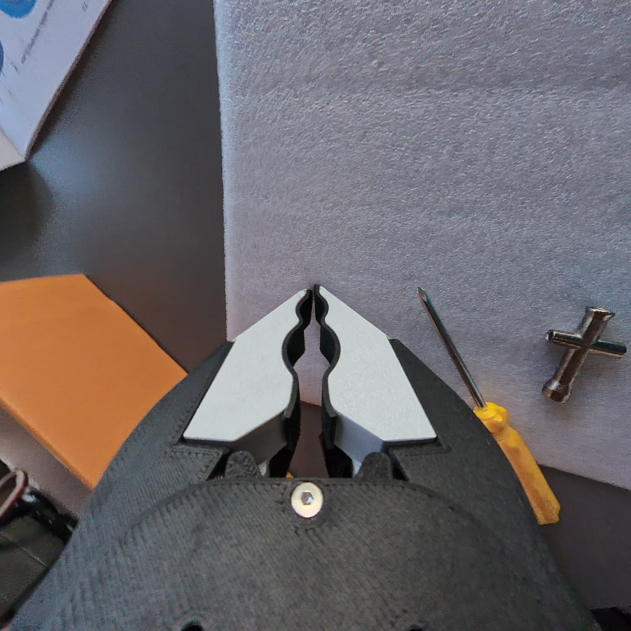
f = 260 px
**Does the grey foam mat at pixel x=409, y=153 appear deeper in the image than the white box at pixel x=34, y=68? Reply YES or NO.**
NO

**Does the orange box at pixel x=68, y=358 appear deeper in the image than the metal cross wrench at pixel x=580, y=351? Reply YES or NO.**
YES

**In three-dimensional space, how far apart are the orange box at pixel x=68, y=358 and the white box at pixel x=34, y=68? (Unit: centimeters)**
17.3 cm

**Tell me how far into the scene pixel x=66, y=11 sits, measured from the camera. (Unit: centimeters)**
14.2 cm

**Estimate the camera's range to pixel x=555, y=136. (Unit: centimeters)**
10.4 cm

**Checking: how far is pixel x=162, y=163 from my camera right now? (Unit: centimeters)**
15.6 cm

